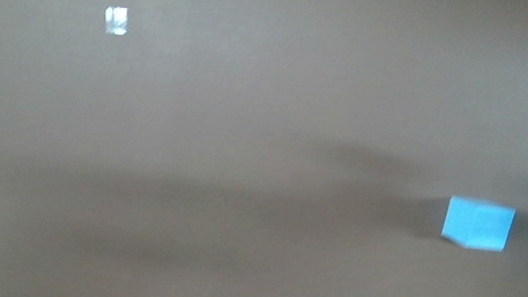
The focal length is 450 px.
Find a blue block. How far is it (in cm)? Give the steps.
Pixel: (476, 225)
Edge pixels: (472, 247), (483, 201)
Apparent span = √((483 − 472)² + (247 − 201)²) = 47 px
Real span ≈ 7.0 cm
Distance = focal length × real span / apparent span = 450 × 7.0 / 47 = 67.0 cm
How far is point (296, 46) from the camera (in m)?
0.593
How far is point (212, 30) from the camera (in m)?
0.577
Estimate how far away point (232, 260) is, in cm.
66.0
